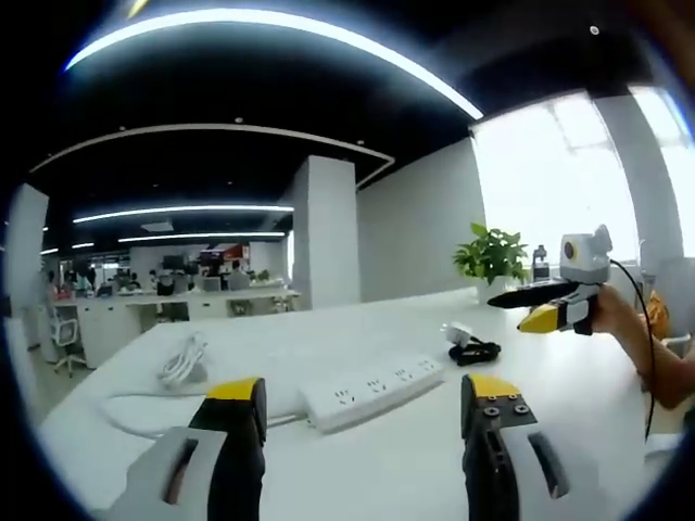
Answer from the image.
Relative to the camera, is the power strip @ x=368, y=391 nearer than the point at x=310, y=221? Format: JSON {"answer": true}
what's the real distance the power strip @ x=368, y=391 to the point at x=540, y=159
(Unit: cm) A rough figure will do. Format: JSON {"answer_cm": 260}
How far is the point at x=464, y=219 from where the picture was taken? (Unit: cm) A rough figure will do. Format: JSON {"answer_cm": 246}
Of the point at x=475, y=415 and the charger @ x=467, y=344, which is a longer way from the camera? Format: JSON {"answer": "charger @ x=467, y=344"}
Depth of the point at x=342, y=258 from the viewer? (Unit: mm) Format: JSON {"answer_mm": 2945}
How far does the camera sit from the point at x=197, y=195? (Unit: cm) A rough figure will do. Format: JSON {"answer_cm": 337}
